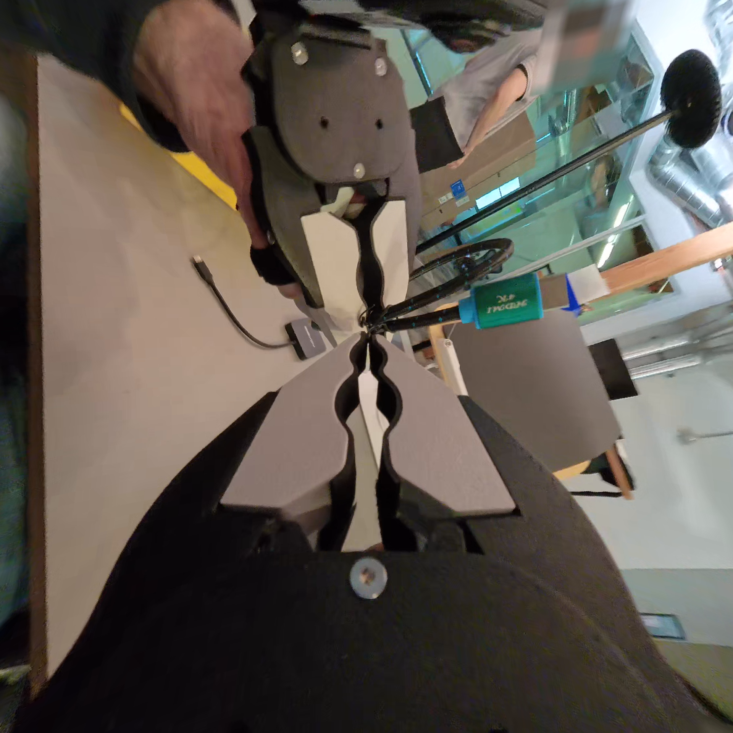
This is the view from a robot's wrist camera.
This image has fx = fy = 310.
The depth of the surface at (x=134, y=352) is 274 mm.
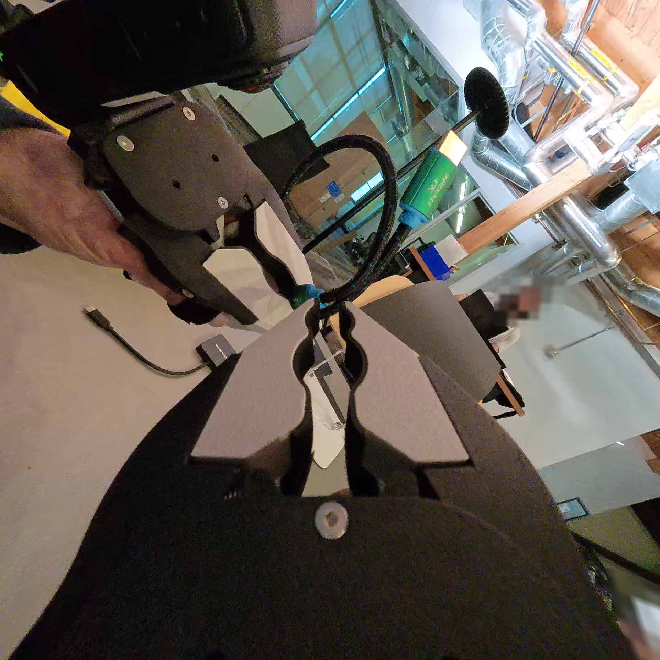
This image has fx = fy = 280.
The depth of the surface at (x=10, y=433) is 224 mm.
